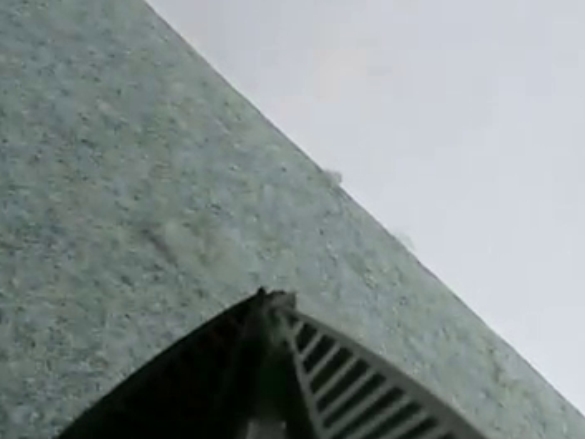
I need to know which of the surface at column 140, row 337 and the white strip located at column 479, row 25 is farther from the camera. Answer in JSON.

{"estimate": "white strip located at column 479, row 25"}

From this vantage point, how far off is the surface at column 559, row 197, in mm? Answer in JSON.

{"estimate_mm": 440}

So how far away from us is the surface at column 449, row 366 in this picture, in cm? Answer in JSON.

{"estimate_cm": 41}

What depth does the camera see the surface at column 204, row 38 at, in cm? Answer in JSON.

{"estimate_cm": 46}

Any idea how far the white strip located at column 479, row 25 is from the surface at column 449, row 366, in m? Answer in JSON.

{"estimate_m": 0.19}

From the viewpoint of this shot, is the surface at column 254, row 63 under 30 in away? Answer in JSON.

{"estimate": true}

